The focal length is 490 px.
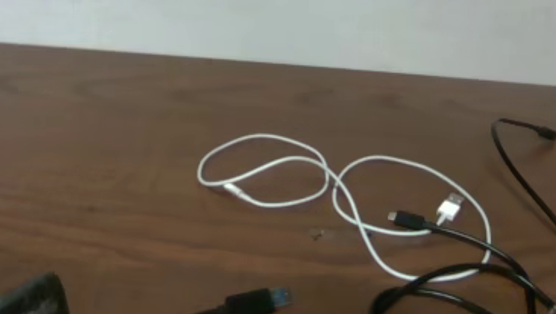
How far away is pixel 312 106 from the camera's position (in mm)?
515

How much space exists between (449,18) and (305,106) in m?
0.20

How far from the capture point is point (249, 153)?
1.434ft

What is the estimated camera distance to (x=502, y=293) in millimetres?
315

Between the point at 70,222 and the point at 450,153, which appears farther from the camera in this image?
the point at 450,153

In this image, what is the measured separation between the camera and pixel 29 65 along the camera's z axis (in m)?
0.56

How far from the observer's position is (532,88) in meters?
0.58

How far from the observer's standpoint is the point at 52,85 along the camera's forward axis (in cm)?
52.8

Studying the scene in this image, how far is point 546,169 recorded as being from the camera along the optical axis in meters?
0.44

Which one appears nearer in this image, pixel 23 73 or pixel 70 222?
pixel 70 222

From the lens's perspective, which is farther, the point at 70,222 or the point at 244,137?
the point at 244,137

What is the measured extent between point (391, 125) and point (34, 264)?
0.34 m

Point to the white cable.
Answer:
(200, 167)

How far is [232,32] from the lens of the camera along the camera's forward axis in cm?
58.5

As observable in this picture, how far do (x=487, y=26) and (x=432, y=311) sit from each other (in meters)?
0.38

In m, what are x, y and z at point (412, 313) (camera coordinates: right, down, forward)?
(0.083, 0.096, 0.301)

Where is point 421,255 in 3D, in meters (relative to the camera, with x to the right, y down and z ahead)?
(0.101, 0.069, 0.341)

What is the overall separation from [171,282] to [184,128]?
0.621 feet
